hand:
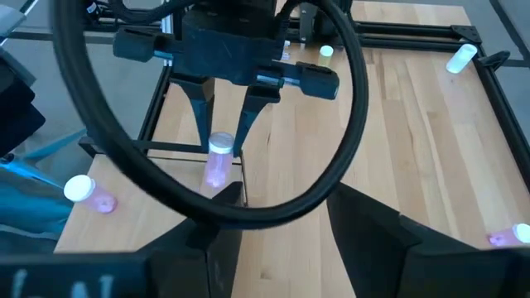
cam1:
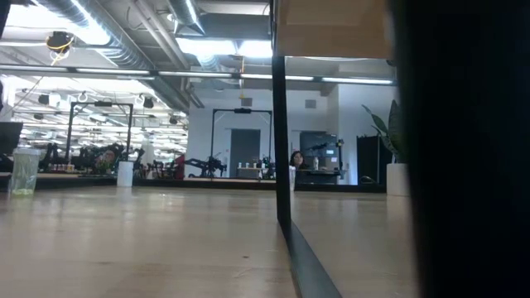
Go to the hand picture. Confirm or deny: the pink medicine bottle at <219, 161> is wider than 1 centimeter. Yes
